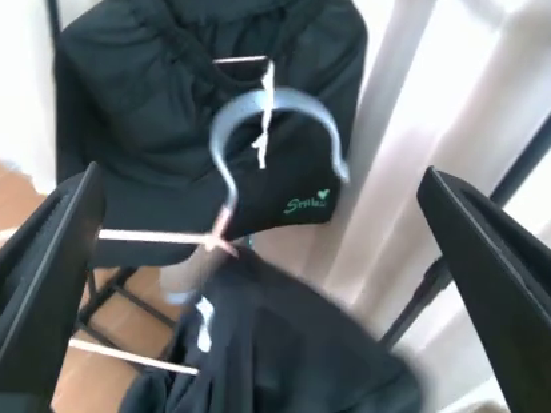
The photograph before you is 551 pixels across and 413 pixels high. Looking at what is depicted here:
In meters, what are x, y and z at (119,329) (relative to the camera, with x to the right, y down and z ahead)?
(-0.504, 0.399, 1.357)

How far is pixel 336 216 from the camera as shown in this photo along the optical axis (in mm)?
901

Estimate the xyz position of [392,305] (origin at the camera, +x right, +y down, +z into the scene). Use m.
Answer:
(0.259, 0.222, 0.999)

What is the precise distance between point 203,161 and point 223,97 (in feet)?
0.39

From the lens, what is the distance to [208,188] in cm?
71.5

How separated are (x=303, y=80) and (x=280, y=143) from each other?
4.29 inches

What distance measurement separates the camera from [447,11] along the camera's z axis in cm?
59.0

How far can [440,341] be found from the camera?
42.65 inches

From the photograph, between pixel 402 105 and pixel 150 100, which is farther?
pixel 402 105

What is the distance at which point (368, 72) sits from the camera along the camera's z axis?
2.322 feet

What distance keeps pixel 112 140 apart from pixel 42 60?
0.81 metres

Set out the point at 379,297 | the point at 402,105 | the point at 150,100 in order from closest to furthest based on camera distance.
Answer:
the point at 150,100 < the point at 402,105 < the point at 379,297

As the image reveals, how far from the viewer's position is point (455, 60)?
2.113 ft

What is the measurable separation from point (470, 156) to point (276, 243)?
476 mm

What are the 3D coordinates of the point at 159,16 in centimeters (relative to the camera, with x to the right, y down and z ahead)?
(-14.0, -23.0, 50.9)

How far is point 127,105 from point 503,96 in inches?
21.25

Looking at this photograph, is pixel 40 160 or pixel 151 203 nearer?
pixel 151 203

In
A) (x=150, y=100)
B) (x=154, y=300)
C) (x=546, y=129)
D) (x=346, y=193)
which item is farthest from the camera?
(x=154, y=300)

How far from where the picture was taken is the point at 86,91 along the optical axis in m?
0.57

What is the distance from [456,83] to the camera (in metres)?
0.67

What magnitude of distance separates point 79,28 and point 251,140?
290mm

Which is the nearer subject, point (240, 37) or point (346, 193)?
point (240, 37)

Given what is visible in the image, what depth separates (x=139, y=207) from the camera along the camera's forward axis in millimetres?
691
